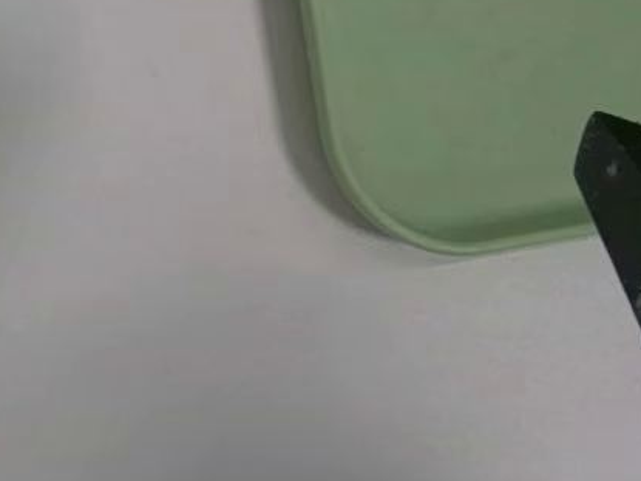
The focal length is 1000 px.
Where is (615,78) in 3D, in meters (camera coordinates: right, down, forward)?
(0.074, -0.042, 0.273)

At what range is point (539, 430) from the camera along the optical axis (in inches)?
10.57

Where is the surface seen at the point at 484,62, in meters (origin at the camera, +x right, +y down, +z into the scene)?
(0.040, -0.045, 0.261)

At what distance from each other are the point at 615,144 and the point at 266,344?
13.4 centimetres

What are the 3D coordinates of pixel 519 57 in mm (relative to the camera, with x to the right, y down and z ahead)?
(49, -47, 264)

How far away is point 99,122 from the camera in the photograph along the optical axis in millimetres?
229

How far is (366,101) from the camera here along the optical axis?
0.818ft

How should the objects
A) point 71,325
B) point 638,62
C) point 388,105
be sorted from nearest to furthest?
point 71,325 < point 388,105 < point 638,62

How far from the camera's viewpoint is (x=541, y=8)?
26.6 cm

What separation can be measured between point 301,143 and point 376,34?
3.3cm

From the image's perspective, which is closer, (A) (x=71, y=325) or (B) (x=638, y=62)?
(A) (x=71, y=325)

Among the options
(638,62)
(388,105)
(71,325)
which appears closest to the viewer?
(71,325)

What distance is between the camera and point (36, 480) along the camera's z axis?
0.22 m

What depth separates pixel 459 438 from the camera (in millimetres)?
261

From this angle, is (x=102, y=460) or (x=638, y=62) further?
(x=638, y=62)

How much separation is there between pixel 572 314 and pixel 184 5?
126 mm

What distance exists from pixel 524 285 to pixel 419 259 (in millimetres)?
29

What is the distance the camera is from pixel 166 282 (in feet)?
0.77

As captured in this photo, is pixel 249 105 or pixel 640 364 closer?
pixel 249 105

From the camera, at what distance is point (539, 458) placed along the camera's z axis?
0.881ft

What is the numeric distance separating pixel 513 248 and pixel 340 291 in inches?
1.69

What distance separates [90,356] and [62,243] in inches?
1.06

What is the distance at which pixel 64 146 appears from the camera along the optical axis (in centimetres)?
22.6
